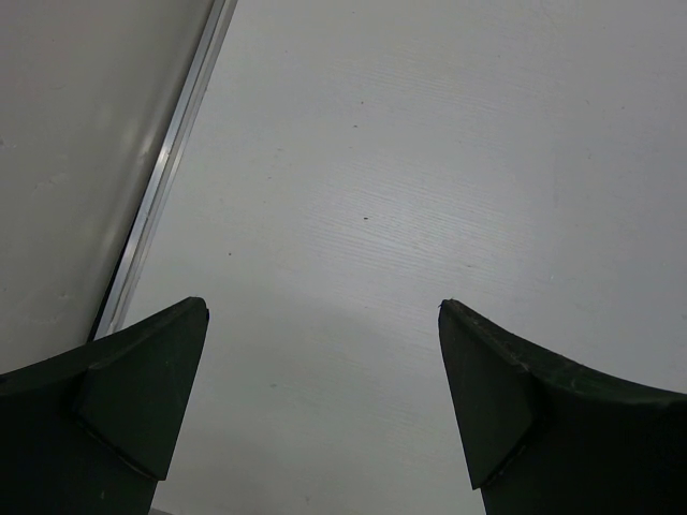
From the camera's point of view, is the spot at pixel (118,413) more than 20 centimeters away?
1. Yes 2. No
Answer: 2. No
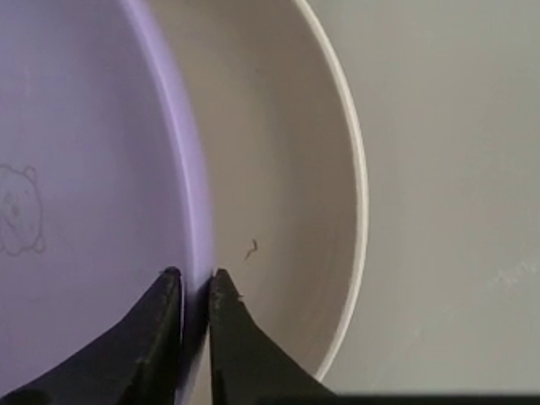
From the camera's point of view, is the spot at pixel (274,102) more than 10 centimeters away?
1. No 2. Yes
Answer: 2. Yes
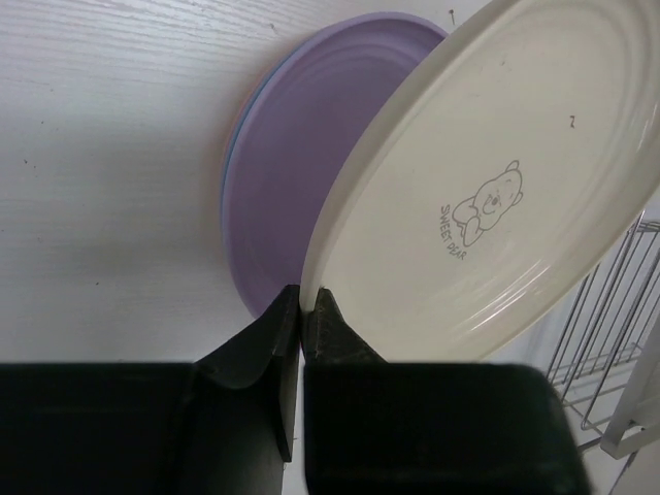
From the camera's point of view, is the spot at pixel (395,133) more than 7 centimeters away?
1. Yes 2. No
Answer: 1. Yes
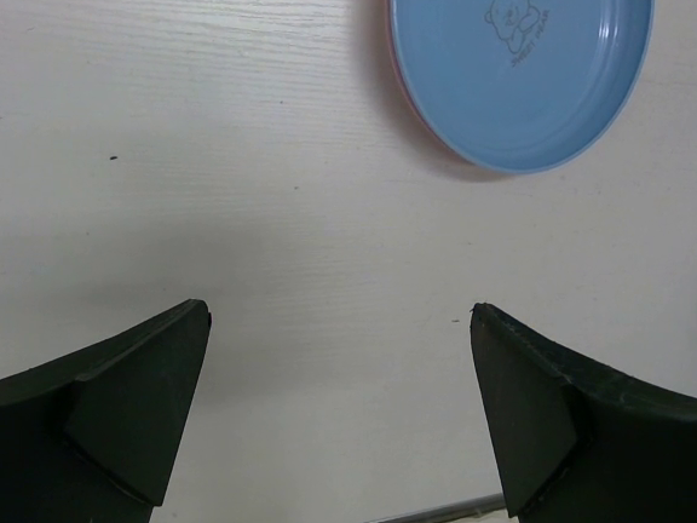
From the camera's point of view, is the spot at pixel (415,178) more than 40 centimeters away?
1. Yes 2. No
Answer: 2. No
